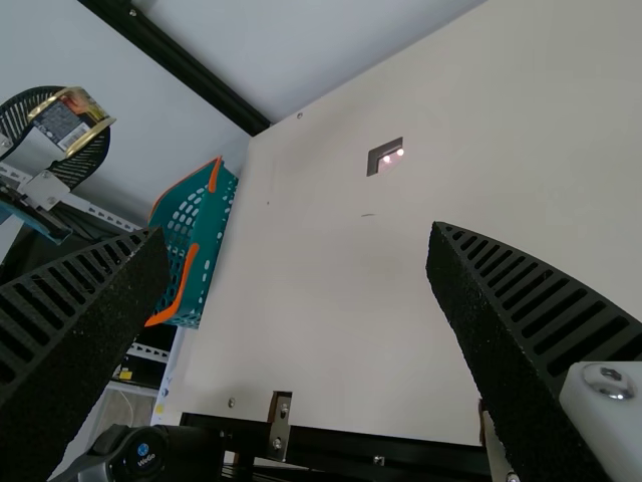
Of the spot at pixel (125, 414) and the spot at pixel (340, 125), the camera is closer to the spot at pixel (340, 125).
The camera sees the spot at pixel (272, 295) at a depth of 0.635 metres.
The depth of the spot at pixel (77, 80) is 0.919 metres.
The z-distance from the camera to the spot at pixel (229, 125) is 0.994 metres.
